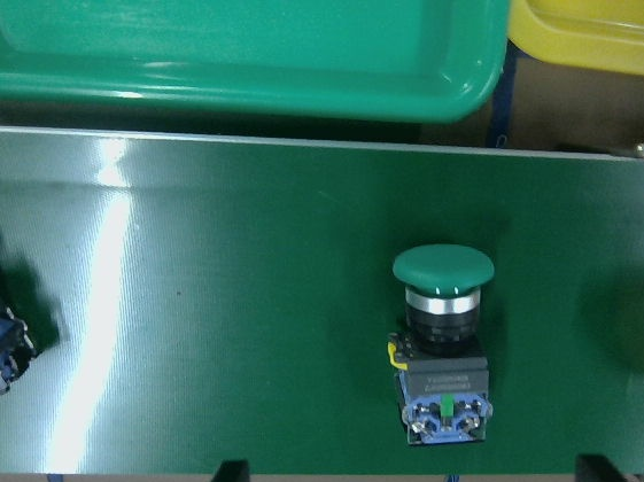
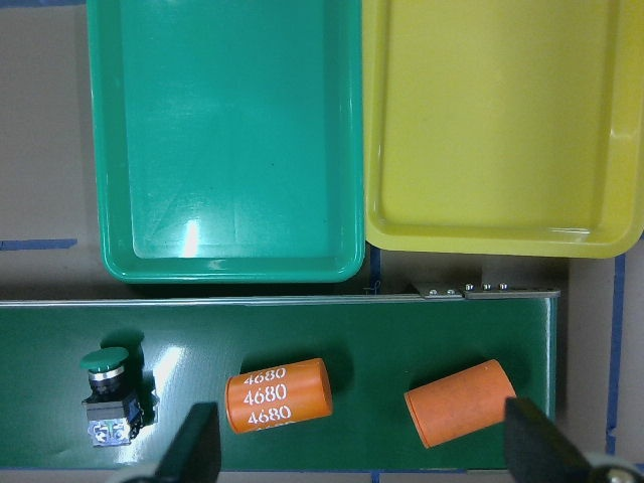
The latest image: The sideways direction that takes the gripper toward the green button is left.
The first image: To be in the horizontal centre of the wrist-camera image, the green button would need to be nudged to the left.
